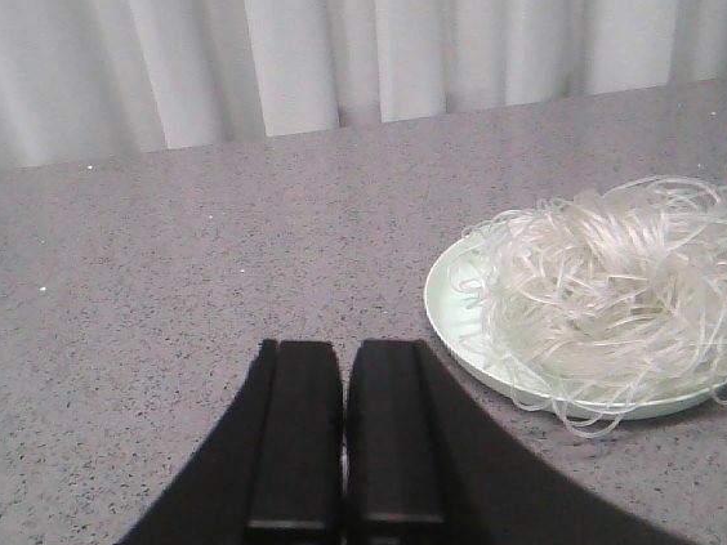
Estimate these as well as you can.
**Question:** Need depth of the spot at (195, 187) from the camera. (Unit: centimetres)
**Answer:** 61.7 cm

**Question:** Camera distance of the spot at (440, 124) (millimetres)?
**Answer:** 683 mm

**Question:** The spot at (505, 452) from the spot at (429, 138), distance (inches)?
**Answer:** 23.6 in

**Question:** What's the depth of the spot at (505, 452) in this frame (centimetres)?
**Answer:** 8.0 cm

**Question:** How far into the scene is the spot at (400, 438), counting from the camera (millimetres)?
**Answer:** 90 mm

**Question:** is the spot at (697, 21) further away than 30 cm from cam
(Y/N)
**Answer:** Y

